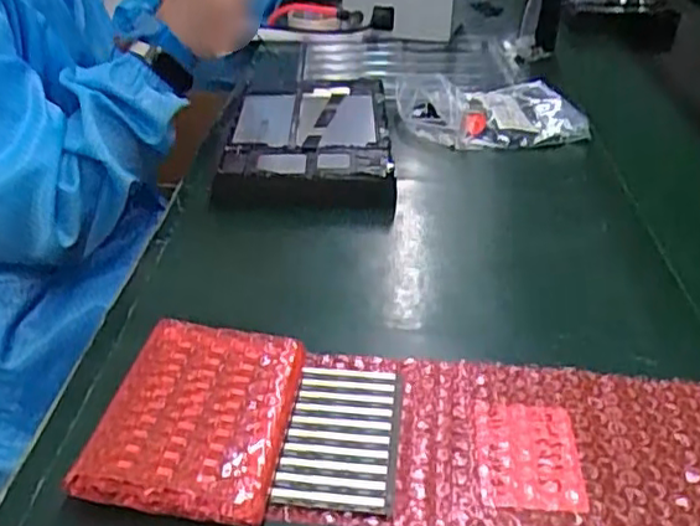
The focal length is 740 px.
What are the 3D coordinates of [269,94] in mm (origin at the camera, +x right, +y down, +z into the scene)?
(-89, -186, 810)

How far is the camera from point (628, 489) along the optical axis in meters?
0.365

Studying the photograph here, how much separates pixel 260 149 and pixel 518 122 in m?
0.284

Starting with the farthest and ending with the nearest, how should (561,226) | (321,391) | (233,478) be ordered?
(561,226) → (321,391) → (233,478)

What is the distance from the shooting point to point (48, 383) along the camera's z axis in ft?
2.213

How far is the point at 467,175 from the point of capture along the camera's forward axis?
0.671 metres

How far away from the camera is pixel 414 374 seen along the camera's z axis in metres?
0.437

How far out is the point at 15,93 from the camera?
22.87 inches

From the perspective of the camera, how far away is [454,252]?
0.552 metres

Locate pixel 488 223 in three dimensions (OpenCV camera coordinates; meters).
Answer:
(0.109, -0.031, 0.586)

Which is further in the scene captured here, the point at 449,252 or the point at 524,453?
the point at 449,252

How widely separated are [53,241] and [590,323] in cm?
42.6

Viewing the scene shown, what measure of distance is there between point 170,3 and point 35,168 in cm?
34.3

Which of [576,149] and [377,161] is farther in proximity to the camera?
[576,149]

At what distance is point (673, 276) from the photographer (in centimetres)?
52.7

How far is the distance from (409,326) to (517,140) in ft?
1.091

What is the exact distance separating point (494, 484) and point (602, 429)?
0.240ft

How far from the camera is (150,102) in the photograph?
2.038ft

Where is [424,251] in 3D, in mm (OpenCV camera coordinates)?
(56, -9, 559)

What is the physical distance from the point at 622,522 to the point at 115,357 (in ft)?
0.973

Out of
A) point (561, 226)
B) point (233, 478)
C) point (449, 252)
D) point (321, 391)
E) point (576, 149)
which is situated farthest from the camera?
point (576, 149)

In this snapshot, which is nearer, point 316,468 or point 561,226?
point 316,468

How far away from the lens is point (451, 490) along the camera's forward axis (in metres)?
0.364
